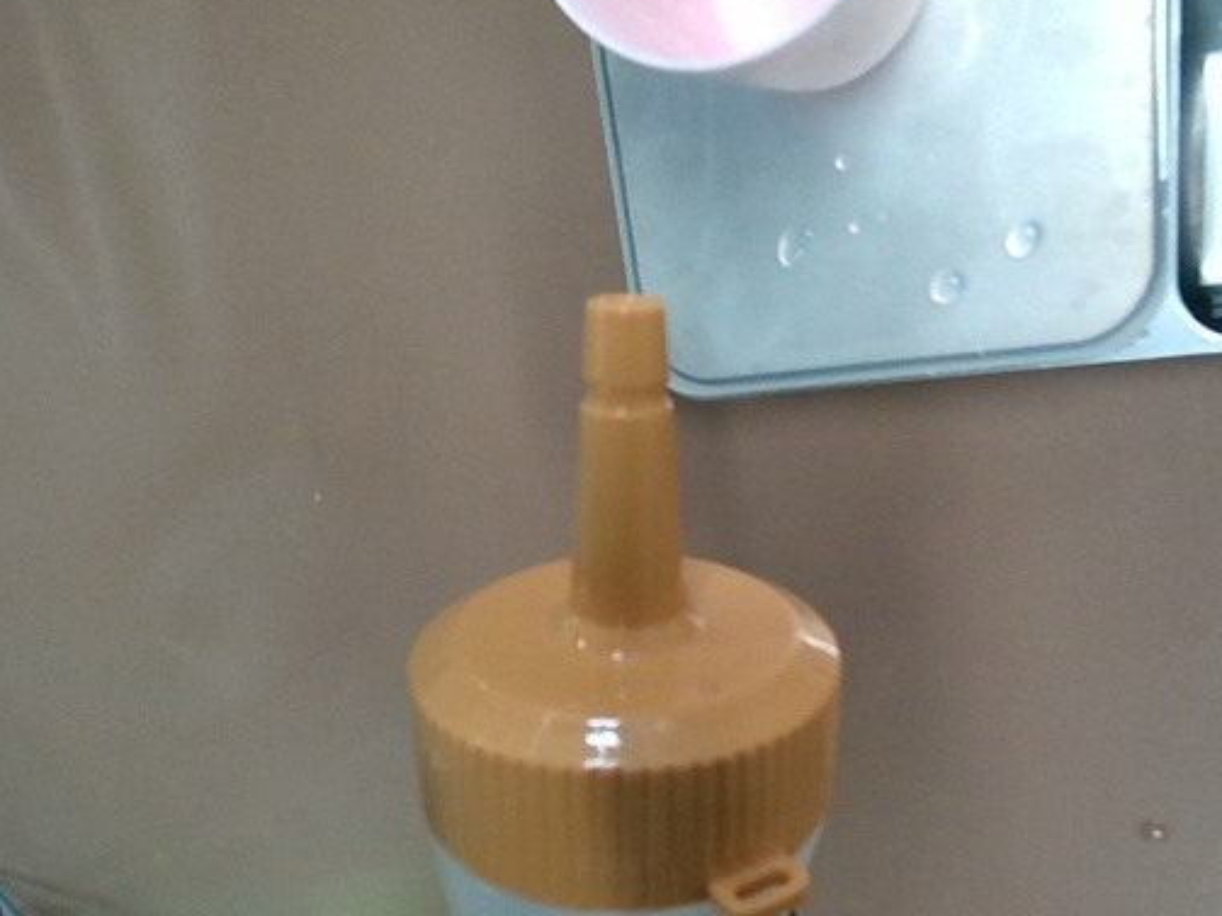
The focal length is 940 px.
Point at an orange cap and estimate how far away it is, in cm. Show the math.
Location: (625, 700)
Endpoints: (601, 908), (661, 308)
Apparent size = sqrt((661 - 601)**2 + (908 - 308)**2) = 603 px
True size ~ 5.9 cm
Distance = focal length * true size / apparent size = 940 * 5.9 / 603 = 9.2 cm
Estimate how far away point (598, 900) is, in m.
0.093
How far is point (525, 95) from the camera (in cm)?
30.5
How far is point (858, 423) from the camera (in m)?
0.306
